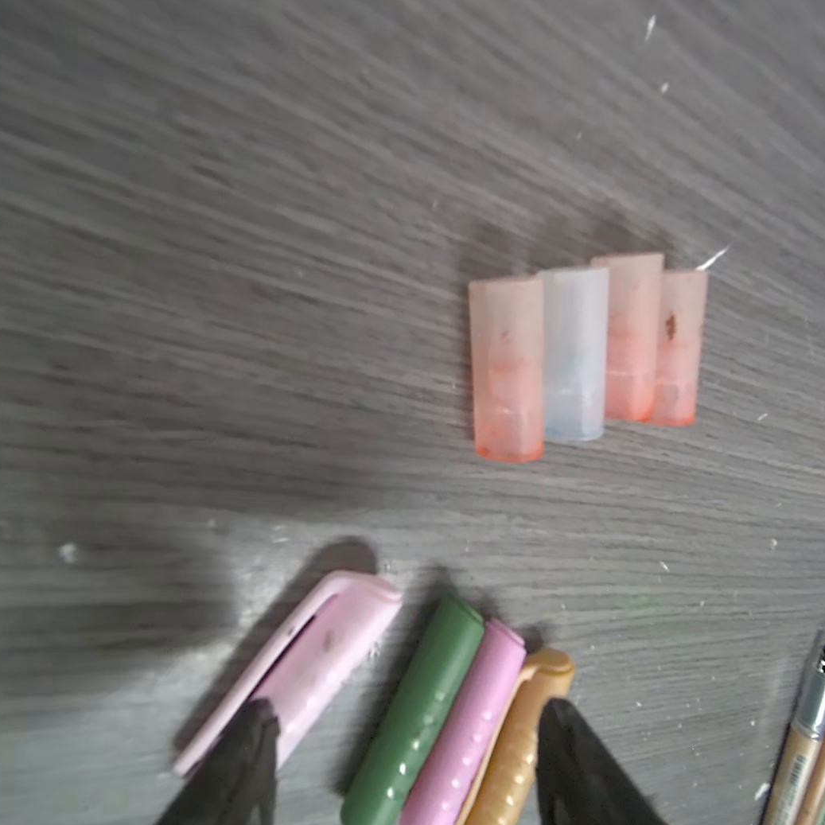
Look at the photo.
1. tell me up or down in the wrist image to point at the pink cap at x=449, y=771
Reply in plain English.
In image space, the end effector points at the pink cap at x=449, y=771 after moving down.
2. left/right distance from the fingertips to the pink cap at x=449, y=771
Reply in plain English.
The lateral offset of the pink cap at x=449, y=771 from the gripper fingertips is 0.013 metres right.
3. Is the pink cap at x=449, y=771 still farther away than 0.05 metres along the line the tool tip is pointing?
no
